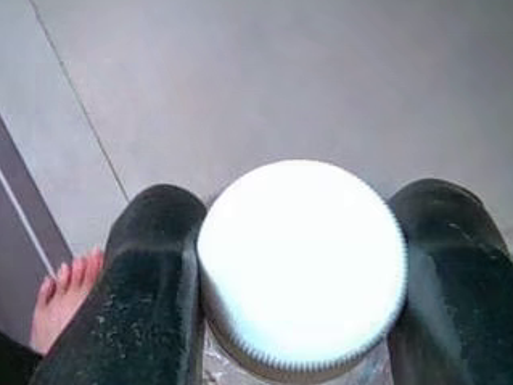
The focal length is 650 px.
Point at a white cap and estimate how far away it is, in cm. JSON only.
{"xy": [299, 244], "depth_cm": 8.3}
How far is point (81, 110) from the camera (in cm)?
69.0
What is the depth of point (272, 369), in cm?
7.9
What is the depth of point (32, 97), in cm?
69.5
